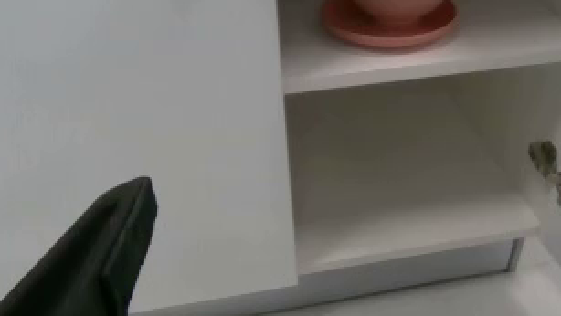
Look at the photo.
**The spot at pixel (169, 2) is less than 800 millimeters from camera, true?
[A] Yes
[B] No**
A

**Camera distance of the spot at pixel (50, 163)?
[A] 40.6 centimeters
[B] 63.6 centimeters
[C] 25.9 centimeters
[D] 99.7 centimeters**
B

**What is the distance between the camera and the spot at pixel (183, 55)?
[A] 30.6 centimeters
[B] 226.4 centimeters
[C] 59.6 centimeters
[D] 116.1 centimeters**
C

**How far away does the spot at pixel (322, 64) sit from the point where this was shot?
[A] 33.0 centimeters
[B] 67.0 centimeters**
B

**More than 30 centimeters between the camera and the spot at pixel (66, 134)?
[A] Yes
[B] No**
A

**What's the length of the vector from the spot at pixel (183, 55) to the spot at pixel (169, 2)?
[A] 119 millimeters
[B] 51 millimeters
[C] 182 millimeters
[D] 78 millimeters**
B

